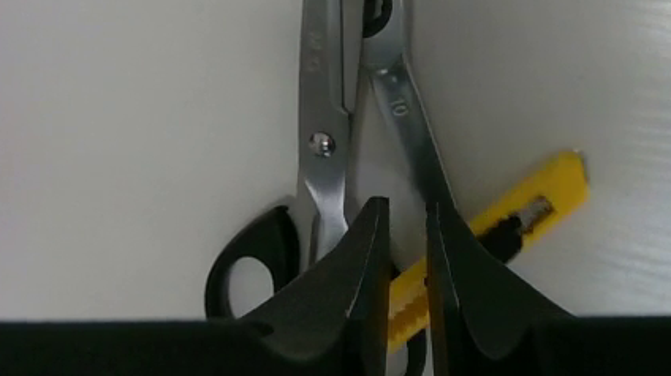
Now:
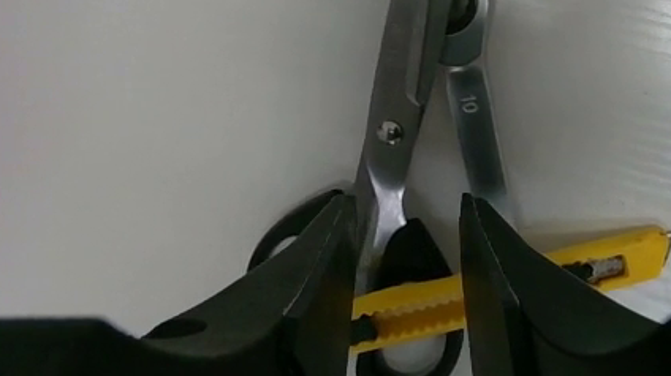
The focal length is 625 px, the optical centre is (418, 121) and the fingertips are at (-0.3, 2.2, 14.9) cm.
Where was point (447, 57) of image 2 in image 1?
[368, 61]
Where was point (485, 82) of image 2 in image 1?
[410, 79]
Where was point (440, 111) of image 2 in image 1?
[371, 110]
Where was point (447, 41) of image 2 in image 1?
[365, 45]
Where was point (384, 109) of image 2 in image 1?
[312, 120]
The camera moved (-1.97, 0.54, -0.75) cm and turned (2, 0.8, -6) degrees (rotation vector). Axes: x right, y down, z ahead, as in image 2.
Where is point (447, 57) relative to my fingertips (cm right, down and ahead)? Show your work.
Same point in image 1: (368, 61)
Lens distortion: small
Corrected for the turn = (368, 61) rotated by (-2, -0.8, 6) degrees = (365, 78)
Disparity in x = 365 - 447 = -82 px
Pixels from centre = 365 - 418 = -53 px
Depth = (focal length × move right - pixels from centre × move ahead) / disparity = (625 × (-1.97) - (-53) × (-0.75)) / (-82) = (-1231.25 - 39.75) / (-82) = -1271 / (-82) = 15.5 cm
Right of the camera = (x - centre x) × depth / focal length = (447 - 418) × 15.5 / 625 = 0.7 cm
Down from the camera = (y - centre y) × depth / focal length = (57 - 121) × 15.5 / 625 = -1.6 cm
Offset = (right, down, depth) - fingertips = (0.7, -1.6, 15.5) - (-0.3, 2.2, 14.9) = (1.0, -3.8, 0.6) cm
If I closed now, would that point be between the fingertips? no
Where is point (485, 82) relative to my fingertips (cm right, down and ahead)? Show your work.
Same point in image 1: (410, 79)
Lens distortion: small
Corrected for the turn = (410, 79) rotated by (-2, -0.8, 6) degrees = (405, 100)
Disparity in x = 405 - 485 = -80 px
Pixels from centre = 405 - 418 = -13 px
Depth = (focal length × move right - pixels from centre × move ahead) / disparity = (625 × (-1.97) - (-13) × (-0.75)) / (-80) = (-1231.25 - 9.75) / (-80) = -1241 / (-80) = 15.5 cm
Right of the camera = (x - centre x) × depth / focal length = (485 - 418) × 15.5 / 625 = 1.7 cm
Down from the camera = (y - centre y) × depth / focal length = (82 - 121) × 15.5 / 625 = -1.0 cm
Offset = (right, down, depth) - fingertips = (1.7, -1.0, 15.5) - (-0.3, 2.2, 14.9) = (2.0, -3.2, 0.6) cm
If I closed now, would that point be between the fingertips? no
